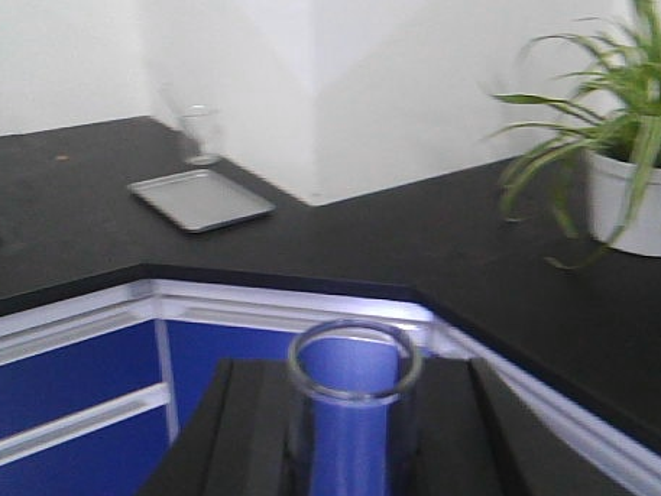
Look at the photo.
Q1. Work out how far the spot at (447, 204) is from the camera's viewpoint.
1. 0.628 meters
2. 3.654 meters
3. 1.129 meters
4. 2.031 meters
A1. 3

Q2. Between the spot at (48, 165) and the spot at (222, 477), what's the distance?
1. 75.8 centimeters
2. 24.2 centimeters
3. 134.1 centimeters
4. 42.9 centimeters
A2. 3

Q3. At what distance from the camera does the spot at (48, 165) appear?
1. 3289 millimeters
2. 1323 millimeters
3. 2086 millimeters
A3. 2

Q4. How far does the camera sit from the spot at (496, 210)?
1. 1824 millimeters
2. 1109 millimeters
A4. 2

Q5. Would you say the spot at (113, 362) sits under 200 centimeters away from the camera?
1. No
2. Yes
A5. 2

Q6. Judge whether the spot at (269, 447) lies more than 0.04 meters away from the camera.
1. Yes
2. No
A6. 1

